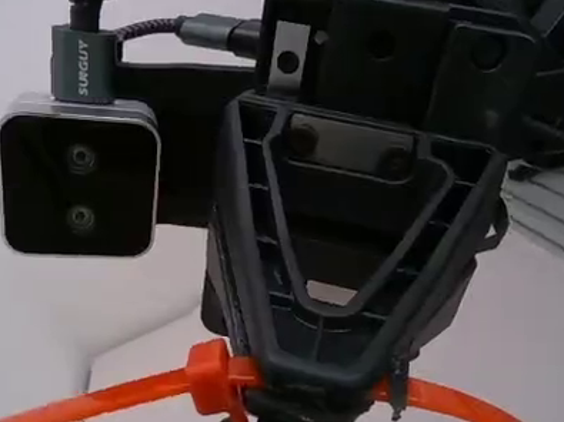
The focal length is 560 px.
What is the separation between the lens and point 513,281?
2.325 feet

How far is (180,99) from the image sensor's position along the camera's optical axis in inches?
6.23

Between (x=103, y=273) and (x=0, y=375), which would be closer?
(x=0, y=375)

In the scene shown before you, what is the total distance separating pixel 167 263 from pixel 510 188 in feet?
1.761

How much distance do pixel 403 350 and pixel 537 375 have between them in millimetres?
552

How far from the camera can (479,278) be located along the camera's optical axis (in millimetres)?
738

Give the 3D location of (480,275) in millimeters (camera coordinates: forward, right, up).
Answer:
(743, 260, -86)

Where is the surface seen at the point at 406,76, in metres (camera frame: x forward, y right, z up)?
(0.137, 0.030, 0.032)

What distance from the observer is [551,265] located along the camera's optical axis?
2.327 feet

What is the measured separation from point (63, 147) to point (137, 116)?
21mm

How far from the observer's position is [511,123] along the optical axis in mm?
128

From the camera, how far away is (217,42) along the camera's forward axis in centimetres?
18.2

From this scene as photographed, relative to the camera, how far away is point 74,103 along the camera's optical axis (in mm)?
149

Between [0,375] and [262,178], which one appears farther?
[0,375]

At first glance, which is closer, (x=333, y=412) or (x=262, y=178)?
(x=333, y=412)

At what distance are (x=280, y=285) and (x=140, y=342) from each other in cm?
87.4

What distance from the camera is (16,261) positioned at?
834 mm

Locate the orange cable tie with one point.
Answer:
(112, 402)
